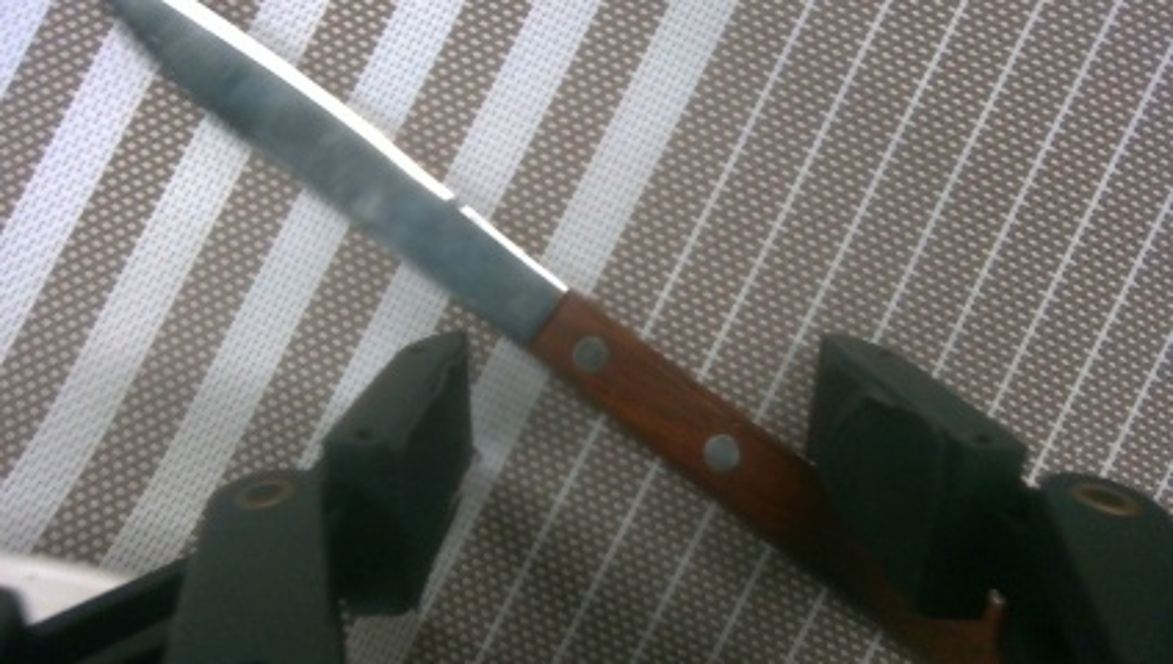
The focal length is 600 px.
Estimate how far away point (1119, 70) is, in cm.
12.1
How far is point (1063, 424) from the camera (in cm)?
12.1
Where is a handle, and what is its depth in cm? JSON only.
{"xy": [706, 438], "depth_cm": 11.7}
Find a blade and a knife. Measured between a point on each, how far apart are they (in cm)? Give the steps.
Blade: pixel (239, 78), depth ~ 11.5 cm
Knife: pixel (300, 125), depth ~ 11.5 cm
Offset across the image ~ 1.5 cm
Depth offset = 11.5 - 11.5 = 0.0 cm
Straight-line distance = sqrt(offset across the image**2 + depth offset**2) = sqrt(1.5**2 + 0.0**2) = 1.5 cm
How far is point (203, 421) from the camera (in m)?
0.118
